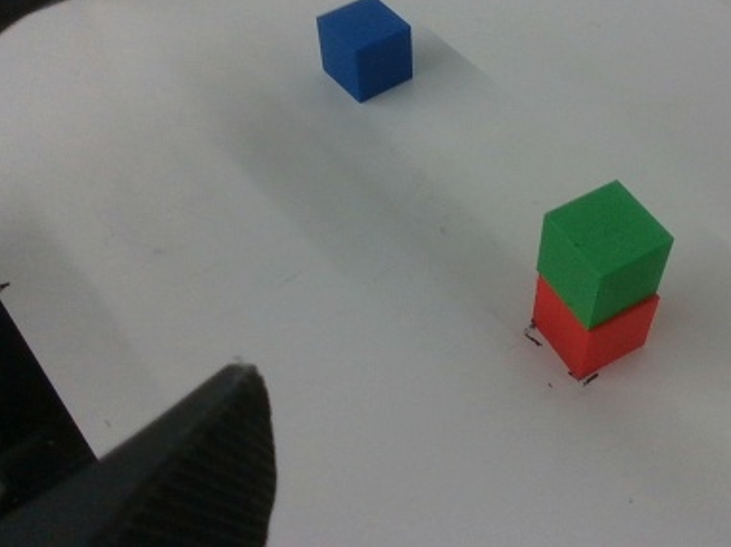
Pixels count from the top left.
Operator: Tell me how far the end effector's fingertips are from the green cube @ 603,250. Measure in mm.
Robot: About 327mm straight-line.
